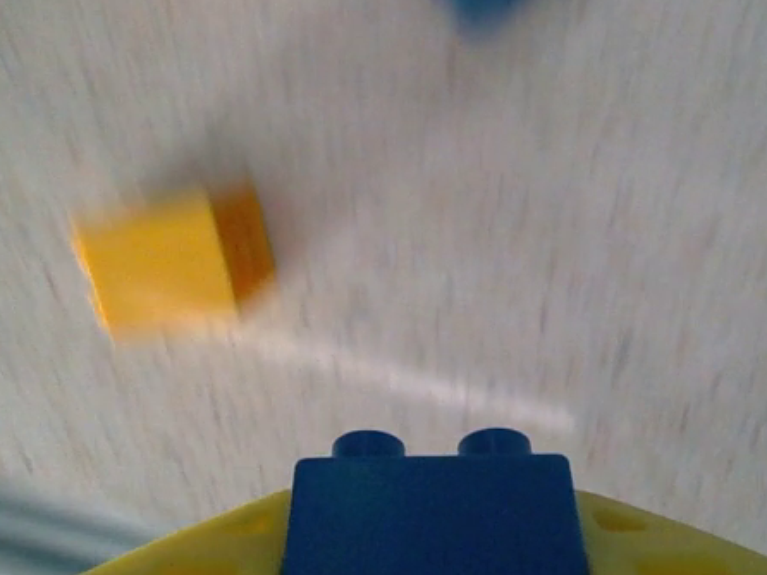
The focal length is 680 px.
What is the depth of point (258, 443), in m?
0.221
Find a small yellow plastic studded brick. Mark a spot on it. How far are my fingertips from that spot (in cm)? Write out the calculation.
Where the fingertips would meet: pixel (437, 529), depth ≈ 9.3 cm
Small yellow plastic studded brick: pixel (177, 262), depth ≈ 17.2 cm
Forward = object depth - fingertip depth = 17.2 - 9.3 = 7.9 cm
Right of the fingertips ≈ -6.5 cm
Down from the fingertips ≈ -3.9 cm
Distance = √(forward² + right² + down²) = √(7.9² + (-6.5)² + (-3.9)²) = 10.9 cm
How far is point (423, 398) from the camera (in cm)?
21.0
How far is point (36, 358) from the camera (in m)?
0.221
